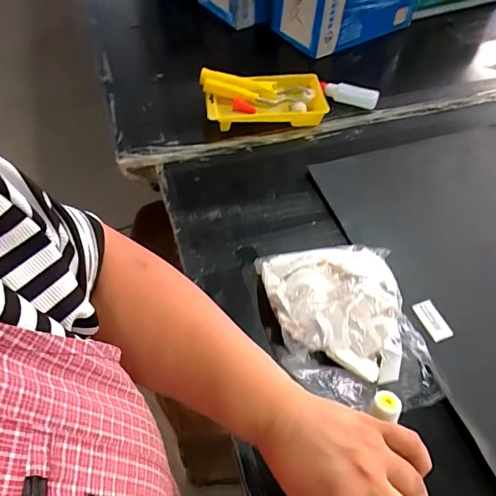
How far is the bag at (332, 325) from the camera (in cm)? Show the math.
Opposite edges: (254, 261), (443, 397)
Actual size ≈ 25.8 cm
Size in pixels = √((443 - 254)² + (397 - 261)²) = 233 px
Focal length ≈ 440 px
Distance = focal length × actual size / size in pixels = 440 × 25.8 / 233 = 48.7 cm
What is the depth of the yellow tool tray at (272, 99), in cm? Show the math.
Opposite edges: (205, 99), (329, 106)
Actual size ≈ 20.2 cm
Size in pixels = √((329 - 205)² + (106 - 99)²) = 124 px
Distance = focal length × actual size / size in pixels = 440 × 20.2 / 124 = 71.7 cm
